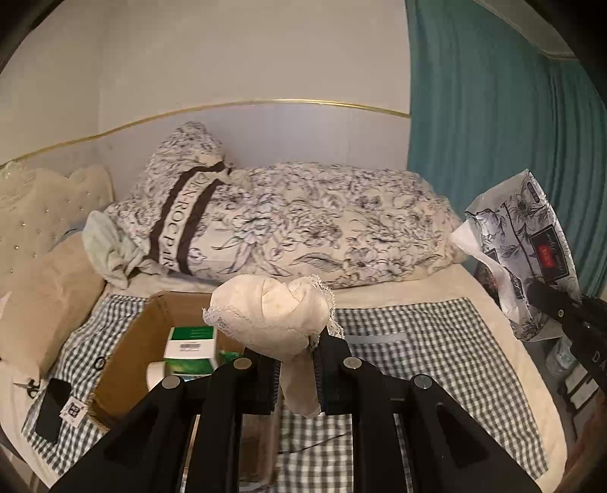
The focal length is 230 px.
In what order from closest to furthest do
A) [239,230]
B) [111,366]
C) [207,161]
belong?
[111,366], [239,230], [207,161]

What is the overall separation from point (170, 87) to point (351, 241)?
138.4 centimetres

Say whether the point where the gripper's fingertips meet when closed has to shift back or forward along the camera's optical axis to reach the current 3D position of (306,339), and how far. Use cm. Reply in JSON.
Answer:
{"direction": "back", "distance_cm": 3.9}

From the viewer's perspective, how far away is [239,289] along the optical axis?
0.085 meters

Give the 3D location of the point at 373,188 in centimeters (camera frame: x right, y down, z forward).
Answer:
(29.2, -26.5, 80.3)

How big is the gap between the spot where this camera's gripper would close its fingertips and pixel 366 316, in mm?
453

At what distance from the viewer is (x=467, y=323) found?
1.552ft

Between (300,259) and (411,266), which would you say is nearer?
(300,259)

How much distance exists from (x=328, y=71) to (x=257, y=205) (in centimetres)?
94.1

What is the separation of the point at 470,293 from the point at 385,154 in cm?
89.4

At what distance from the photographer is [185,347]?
0.350 meters

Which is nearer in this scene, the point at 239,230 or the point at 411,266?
the point at 239,230

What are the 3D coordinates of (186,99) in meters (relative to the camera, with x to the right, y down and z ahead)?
(-0.631, -0.942, 1.018)

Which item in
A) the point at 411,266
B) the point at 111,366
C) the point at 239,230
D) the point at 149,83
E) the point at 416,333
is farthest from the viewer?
the point at 149,83

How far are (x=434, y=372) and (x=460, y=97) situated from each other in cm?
155.3

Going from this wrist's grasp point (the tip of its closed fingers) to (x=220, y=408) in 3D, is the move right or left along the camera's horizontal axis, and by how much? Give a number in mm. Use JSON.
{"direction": "left", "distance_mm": 20}

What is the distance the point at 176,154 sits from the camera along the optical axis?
2.472 ft

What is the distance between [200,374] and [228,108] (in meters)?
1.266

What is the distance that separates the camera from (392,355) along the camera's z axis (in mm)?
435

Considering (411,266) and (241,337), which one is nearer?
(241,337)

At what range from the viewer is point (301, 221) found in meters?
0.625

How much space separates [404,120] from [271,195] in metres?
0.972

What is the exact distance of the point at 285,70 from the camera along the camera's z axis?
94.4cm

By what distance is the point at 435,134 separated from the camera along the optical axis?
3.499ft

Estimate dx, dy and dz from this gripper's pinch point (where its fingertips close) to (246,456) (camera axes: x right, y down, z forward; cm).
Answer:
(-7.2, 25.8, 12.4)

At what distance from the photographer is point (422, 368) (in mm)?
395

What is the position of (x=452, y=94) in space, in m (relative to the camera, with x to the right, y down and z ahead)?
(0.965, -1.018, 0.912)
